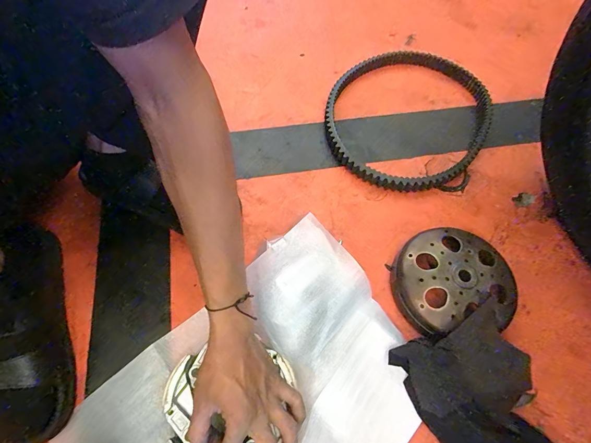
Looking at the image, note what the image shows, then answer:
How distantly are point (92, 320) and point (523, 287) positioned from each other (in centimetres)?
60.0

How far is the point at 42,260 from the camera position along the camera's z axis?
1.375 ft

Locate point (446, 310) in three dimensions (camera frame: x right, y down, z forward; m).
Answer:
(0.187, 0.110, 0.396)

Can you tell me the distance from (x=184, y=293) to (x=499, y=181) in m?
0.553

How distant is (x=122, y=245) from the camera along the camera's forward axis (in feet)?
1.524

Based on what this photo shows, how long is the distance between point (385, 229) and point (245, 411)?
313 mm

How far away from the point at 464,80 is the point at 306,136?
1.165ft

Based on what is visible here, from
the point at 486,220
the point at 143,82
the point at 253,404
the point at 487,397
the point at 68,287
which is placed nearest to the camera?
the point at 143,82

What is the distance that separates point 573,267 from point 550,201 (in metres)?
0.114

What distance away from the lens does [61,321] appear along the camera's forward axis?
0.407 m

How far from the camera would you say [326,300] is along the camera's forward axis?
39.5 cm

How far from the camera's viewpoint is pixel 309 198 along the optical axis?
1.702 ft

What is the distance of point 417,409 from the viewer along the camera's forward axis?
14.97 inches

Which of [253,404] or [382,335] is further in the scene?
[382,335]

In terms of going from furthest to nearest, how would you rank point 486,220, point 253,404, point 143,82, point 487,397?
point 486,220
point 487,397
point 253,404
point 143,82

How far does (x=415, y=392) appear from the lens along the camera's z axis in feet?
1.260

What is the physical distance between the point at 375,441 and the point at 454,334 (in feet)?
0.492

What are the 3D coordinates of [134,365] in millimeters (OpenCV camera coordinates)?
(-195, 174, 388)

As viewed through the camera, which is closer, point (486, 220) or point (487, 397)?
point (487, 397)

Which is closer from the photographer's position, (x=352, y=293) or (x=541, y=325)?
(x=352, y=293)

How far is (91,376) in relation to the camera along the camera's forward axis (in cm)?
38.5

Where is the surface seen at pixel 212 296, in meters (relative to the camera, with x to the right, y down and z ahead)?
(-0.080, 0.073, 0.309)

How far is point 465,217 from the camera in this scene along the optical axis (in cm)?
51.5
